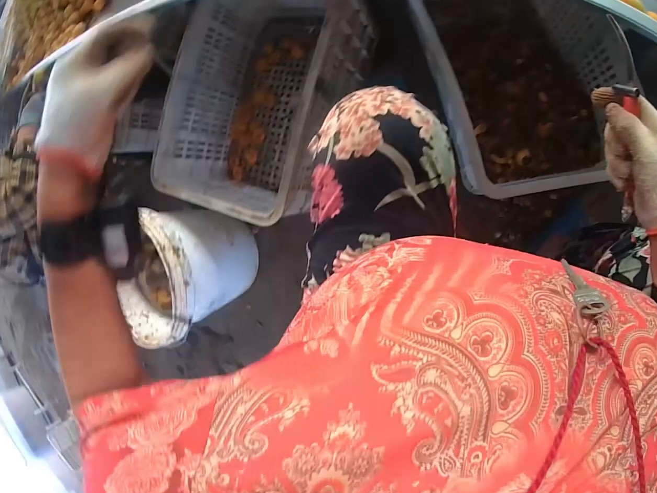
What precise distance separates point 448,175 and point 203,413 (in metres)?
0.30

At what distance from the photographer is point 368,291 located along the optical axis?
0.634ft

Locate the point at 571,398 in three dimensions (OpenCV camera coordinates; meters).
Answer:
(0.119, 0.074, 0.110)

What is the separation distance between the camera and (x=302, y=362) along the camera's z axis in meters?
0.17

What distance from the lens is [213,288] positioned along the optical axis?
700 millimetres

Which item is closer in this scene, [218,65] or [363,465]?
[363,465]

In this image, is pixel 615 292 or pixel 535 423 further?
pixel 615 292

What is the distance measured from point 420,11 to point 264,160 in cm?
55.5

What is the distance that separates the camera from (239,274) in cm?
81.6

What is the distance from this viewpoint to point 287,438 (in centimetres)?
13.3

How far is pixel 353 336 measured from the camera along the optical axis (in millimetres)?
168

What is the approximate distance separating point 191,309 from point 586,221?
89.6cm

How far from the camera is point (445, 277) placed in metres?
0.17

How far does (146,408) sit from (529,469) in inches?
8.97

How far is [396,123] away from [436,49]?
256mm

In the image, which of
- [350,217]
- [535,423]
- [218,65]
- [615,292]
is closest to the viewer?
[535,423]

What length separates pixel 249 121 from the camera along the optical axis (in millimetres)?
807

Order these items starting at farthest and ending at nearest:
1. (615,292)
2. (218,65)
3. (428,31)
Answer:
(218,65) → (428,31) → (615,292)

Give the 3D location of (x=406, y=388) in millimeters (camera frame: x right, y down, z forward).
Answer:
(37, 67, 139)

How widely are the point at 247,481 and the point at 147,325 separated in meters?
0.74

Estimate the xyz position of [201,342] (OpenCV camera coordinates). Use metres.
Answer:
(-0.469, 0.354, 1.085)

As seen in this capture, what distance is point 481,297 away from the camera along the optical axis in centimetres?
15.7
